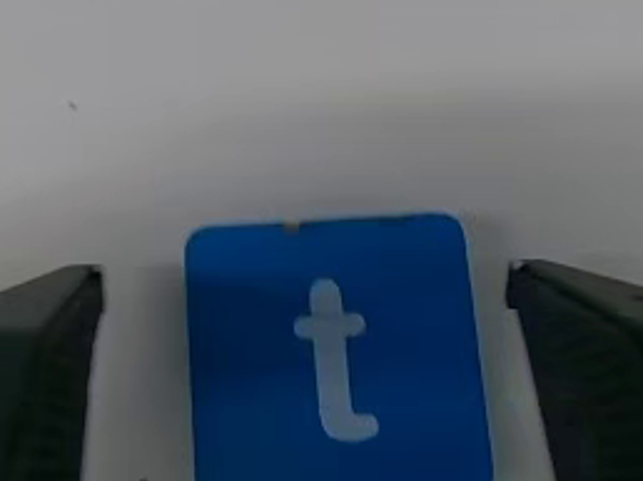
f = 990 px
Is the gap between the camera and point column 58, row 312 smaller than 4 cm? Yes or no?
No.

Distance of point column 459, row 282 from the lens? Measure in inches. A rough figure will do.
About 4 in.

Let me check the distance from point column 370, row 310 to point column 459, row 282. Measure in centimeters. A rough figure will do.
About 1 cm.

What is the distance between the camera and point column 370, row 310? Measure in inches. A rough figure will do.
About 4 in.

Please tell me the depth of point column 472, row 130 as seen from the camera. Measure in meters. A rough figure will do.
About 0.13 m.

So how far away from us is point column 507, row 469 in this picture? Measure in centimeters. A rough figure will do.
About 12 cm.

